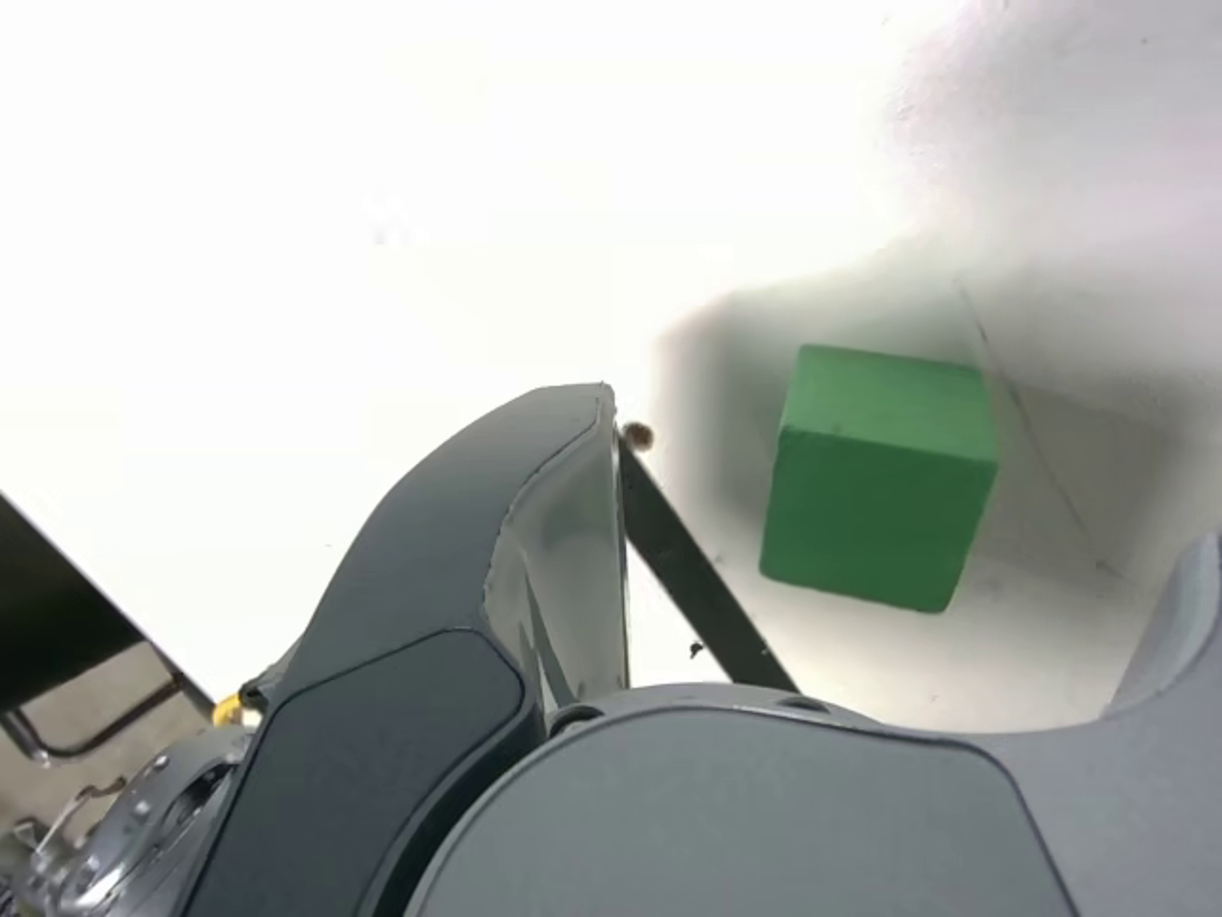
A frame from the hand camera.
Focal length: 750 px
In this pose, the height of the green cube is 40 millimetres.
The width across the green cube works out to 39 millimetres.
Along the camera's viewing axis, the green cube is 142 millimetres out.
